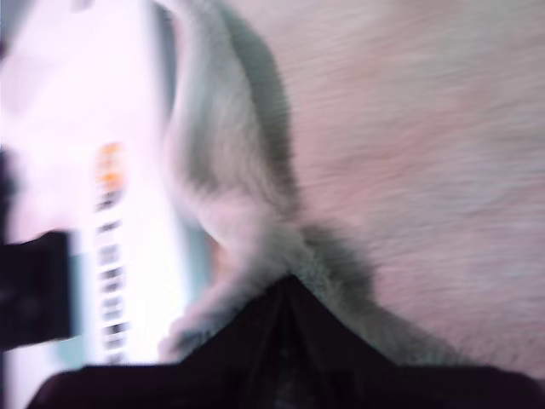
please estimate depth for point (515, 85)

4.2 in

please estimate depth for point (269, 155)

6.7 in

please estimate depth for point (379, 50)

5.5 in

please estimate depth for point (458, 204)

4.5 in

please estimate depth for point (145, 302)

9.1 in

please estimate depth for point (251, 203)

6.2 in

